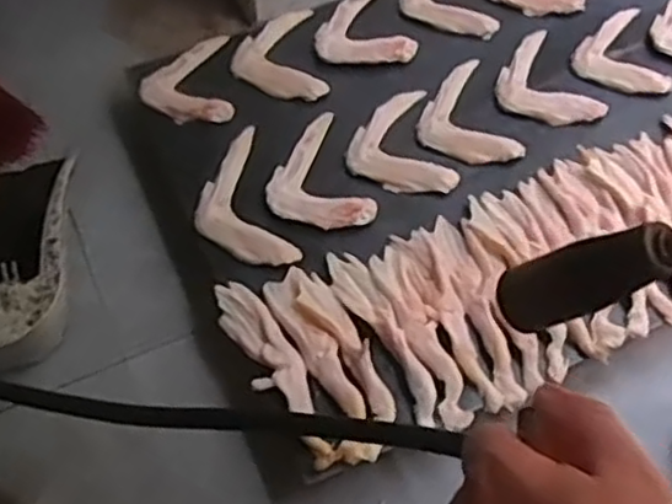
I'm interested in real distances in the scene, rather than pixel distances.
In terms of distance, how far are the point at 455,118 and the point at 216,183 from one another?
0.822 feet

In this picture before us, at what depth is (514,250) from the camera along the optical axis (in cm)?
75.2

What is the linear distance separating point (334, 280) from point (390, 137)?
0.183 metres

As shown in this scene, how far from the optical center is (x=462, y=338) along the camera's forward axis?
715 mm

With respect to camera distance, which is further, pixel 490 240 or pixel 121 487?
pixel 490 240

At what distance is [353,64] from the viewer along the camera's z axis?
2.936 feet

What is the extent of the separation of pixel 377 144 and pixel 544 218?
0.181 meters

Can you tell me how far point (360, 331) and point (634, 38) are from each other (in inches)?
19.32

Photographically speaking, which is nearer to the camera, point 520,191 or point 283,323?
point 283,323

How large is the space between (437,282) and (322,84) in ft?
0.883

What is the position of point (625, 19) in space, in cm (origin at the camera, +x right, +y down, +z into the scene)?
(32.3, -25.9, 92.6)

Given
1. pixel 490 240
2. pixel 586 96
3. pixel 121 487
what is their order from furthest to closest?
pixel 586 96 → pixel 490 240 → pixel 121 487

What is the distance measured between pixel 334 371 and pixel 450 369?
9.7 cm

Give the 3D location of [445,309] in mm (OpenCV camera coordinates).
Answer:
(95, 50, 727)

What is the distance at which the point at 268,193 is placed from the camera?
2.618 feet

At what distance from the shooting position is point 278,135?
0.842 metres

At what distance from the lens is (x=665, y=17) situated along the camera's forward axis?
0.922 m

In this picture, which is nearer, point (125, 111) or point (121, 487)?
point (121, 487)

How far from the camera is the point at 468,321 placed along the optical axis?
72.5 cm

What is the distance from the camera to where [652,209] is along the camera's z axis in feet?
2.554

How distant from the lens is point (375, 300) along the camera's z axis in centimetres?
72.6

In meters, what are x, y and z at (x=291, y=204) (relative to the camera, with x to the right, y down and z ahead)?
(-0.042, -0.045, 0.791)

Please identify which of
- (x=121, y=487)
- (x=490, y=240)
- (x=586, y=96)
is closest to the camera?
(x=121, y=487)
